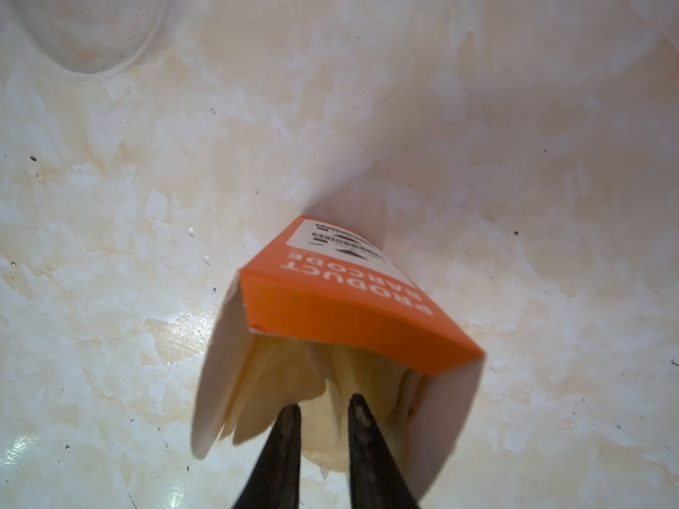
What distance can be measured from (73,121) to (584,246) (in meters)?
0.304

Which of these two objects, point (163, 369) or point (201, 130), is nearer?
point (201, 130)

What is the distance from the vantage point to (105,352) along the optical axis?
19.4 cm

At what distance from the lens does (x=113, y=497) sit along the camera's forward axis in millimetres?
211

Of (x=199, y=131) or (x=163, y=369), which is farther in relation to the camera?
(x=163, y=369)

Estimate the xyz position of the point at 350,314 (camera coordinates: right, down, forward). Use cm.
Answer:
(0.2, 1.1, 6.2)

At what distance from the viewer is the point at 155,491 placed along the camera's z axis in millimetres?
208

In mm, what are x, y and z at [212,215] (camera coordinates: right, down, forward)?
(-77, -22, 176)

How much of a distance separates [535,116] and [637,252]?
0.087 metres

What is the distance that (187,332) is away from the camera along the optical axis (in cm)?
18.9

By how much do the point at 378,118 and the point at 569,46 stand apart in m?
0.100

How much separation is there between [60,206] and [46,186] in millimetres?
14

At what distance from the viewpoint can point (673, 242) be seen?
0.168 m

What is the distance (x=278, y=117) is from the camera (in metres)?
0.166

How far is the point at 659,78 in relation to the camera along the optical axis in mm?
156

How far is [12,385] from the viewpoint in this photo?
0.201m

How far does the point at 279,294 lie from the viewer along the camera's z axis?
60mm

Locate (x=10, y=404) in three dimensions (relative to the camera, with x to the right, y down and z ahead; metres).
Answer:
(-0.233, 0.100, 0.204)

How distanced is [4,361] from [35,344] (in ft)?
0.098

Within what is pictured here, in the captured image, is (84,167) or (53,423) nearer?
(84,167)

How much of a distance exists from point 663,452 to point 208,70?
32.8 centimetres
